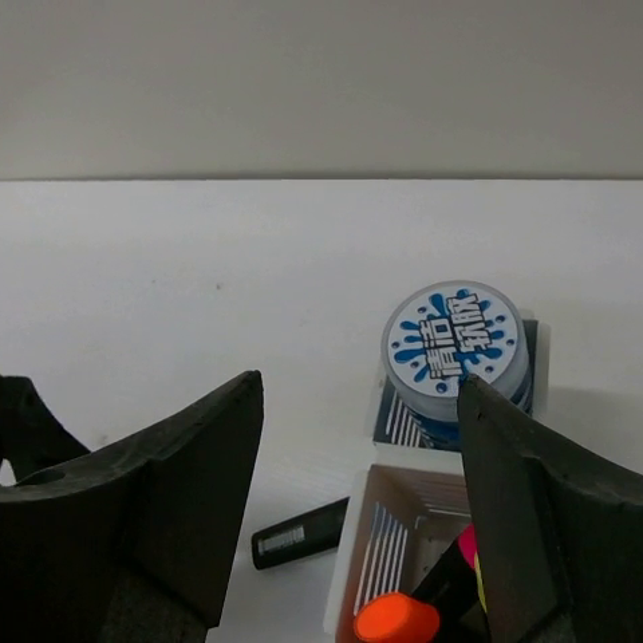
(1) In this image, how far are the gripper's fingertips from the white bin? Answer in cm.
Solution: 13.3
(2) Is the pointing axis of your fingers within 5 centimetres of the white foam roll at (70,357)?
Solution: White foam roll not found
